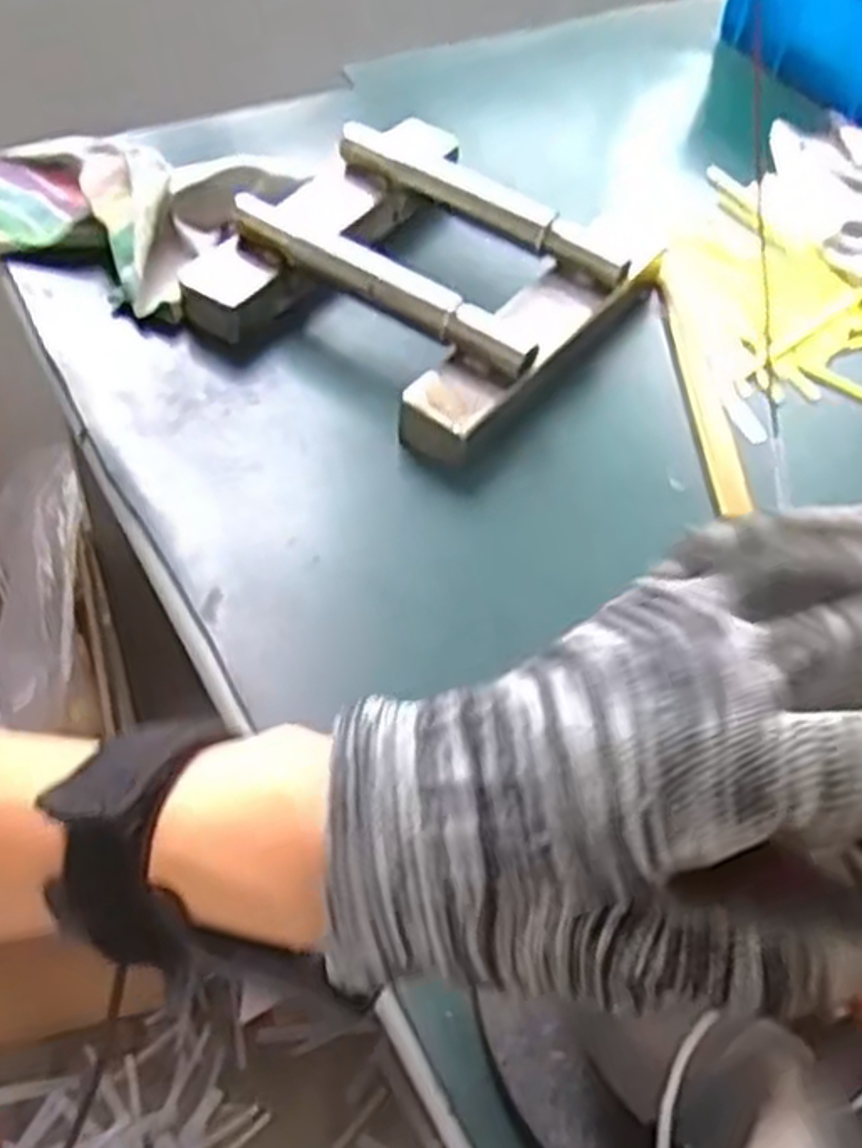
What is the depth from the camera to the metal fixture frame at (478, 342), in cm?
59.8
